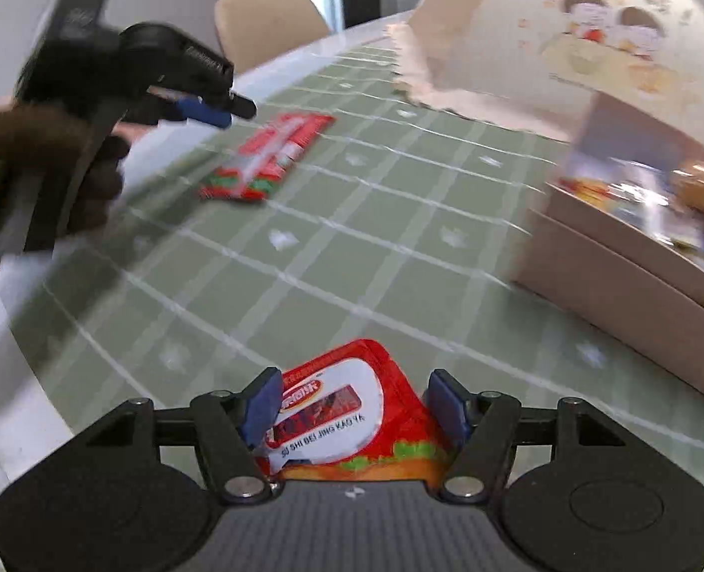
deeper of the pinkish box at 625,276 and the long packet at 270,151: the long packet
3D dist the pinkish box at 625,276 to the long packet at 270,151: 265 mm
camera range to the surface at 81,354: 180 mm
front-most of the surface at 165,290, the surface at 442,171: the surface at 165,290
